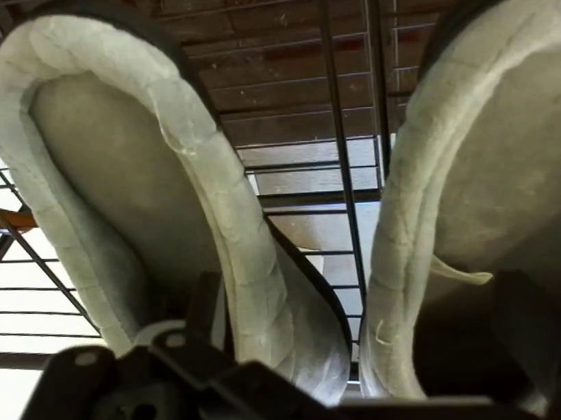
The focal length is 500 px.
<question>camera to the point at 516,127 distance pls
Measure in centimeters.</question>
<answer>15.4</answer>
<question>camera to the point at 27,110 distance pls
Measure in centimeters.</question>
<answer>17.0</answer>
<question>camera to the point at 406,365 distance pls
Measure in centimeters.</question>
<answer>19.6</answer>
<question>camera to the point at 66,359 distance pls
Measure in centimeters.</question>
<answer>10.6</answer>
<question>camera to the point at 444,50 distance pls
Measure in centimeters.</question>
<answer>13.6</answer>
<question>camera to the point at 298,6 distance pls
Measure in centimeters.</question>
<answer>48.8</answer>
